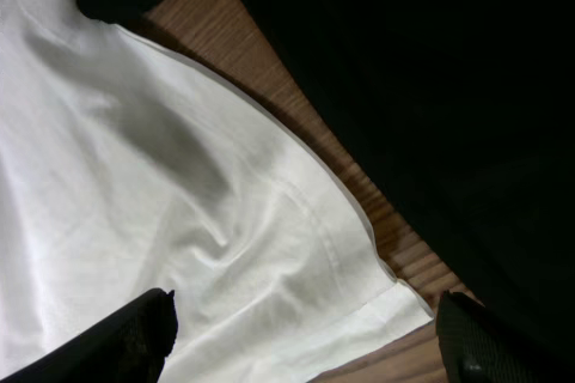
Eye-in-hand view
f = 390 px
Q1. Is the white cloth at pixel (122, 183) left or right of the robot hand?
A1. left

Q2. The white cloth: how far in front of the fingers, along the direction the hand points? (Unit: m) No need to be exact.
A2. 0.12

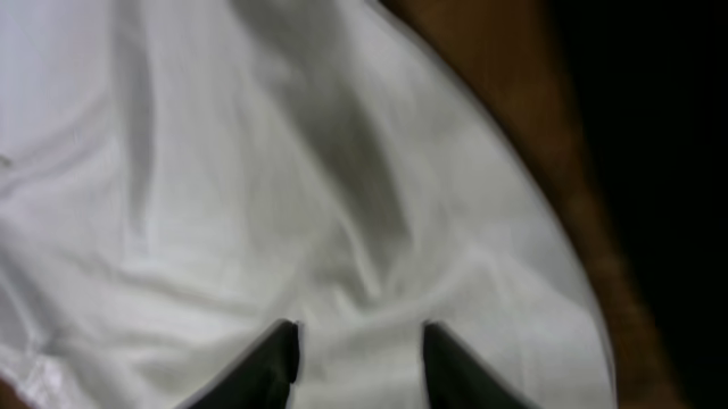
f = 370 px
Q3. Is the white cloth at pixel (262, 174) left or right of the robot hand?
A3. left

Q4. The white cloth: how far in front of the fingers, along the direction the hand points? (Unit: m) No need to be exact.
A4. 0.08

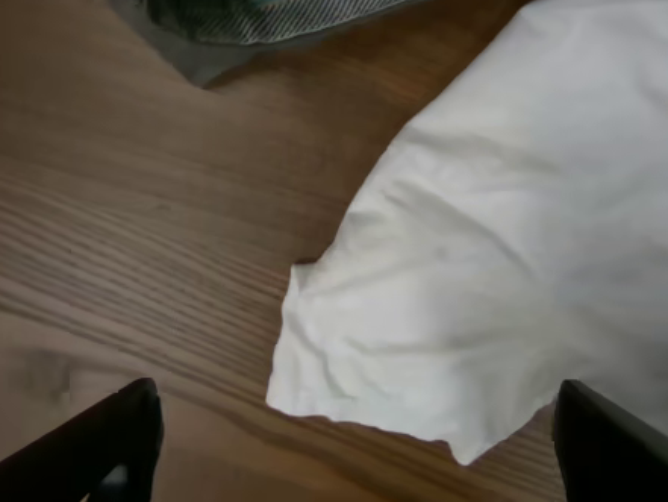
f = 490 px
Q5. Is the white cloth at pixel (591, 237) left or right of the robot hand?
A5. right

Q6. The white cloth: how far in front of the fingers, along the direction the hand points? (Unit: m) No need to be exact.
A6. 0.19

